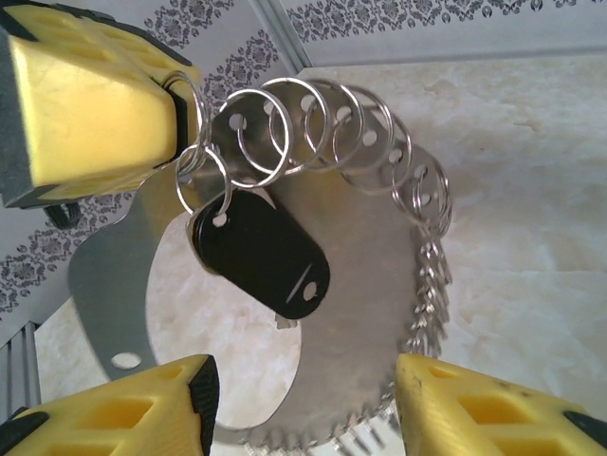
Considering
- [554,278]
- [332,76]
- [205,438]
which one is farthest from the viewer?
[332,76]

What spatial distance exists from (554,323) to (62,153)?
292mm

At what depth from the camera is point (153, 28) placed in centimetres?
64.3

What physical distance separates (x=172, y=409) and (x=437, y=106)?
0.49 meters

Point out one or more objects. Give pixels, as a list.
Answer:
- small split rings [204,181]
- key [261,249]

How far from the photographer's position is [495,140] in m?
0.39

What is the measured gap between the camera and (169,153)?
9.2 cm

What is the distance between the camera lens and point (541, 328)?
0.25m

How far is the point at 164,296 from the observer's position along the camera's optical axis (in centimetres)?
50.0

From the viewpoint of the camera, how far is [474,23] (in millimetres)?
496

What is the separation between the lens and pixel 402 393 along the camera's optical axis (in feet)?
0.28

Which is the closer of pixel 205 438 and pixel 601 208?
pixel 205 438

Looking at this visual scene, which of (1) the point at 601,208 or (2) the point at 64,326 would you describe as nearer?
(1) the point at 601,208

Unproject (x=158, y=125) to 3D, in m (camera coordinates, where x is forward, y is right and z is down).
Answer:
(0.089, -0.035, -0.026)

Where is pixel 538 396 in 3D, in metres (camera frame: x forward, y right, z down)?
(0.069, 0.044, 0.031)

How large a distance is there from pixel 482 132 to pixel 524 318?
0.727 feet

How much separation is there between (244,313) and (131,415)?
0.34m

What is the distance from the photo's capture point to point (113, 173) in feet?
0.30
